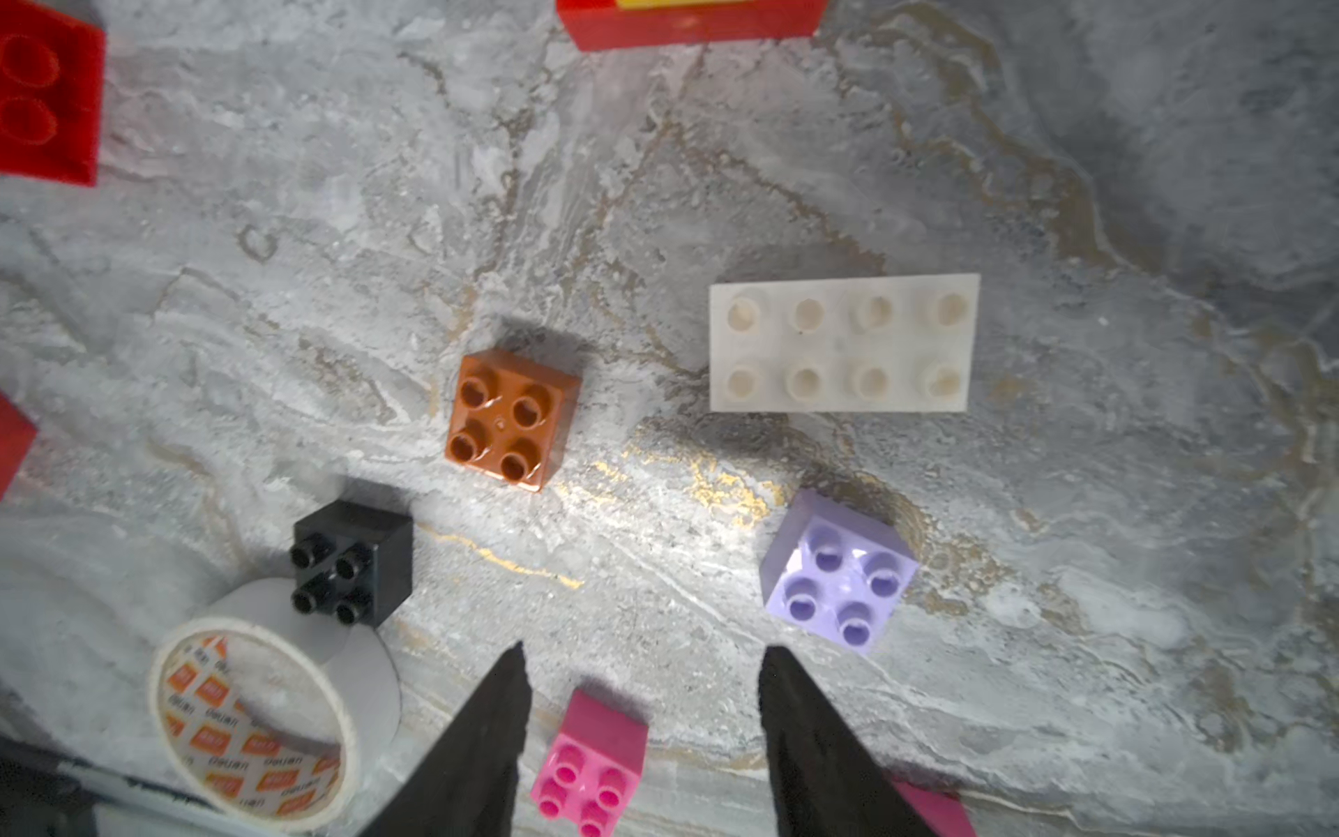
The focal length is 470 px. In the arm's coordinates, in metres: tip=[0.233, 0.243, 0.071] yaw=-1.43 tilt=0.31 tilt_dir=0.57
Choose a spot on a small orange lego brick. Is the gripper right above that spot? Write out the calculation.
Small orange lego brick: at (513, 396)
Going straight down, the gripper lands at: (677, 534)
Offset right in the picture: about -0.046 m
Offset up in the picture: about 0.045 m
Picture right, in the arm's axes = (cos(yaw), sin(yaw)) = (cos(-1.43), sin(-1.43)) = (0.140, -0.990)
Picture up, in the arm's axes = (-sin(yaw), cos(yaw)) = (0.990, 0.140)
Move = offset right * picture right + offset up * picture up = -0.046 * (0.140, -0.990) + 0.045 * (0.990, 0.140) = (0.038, 0.052) m
Target = tip + move = (0.233, 0.243) + (0.038, 0.052) = (0.271, 0.295) m
Length of the move = sqrt(0.038^2 + 0.052^2) = 0.064 m
Lined up (within 0.02 m)? 0.064 >= 0.02, so no
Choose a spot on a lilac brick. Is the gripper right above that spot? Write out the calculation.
Lilac brick: at (839, 565)
Going straight down, the gripper lands at: (677, 534)
Offset right in the picture: about 0.047 m
Offset up in the picture: about 0.004 m
Picture right, in the arm's axes = (cos(yaw), sin(yaw)) = (cos(-1.43), sin(-1.43)) = (0.140, -0.990)
Picture up, in the arm's axes = (-sin(yaw), cos(yaw)) = (0.990, 0.140)
Move = offset right * picture right + offset up * picture up = 0.047 * (0.140, -0.990) + 0.004 * (0.990, 0.140) = (0.011, -0.046) m
Target = tip + move = (0.233, 0.243) + (0.011, -0.046) = (0.244, 0.197) m
Length of the move = sqrt(0.011^2 + (-0.046)^2) = 0.047 m
Lined up (within 0.02 m)? 0.047 >= 0.02, so no
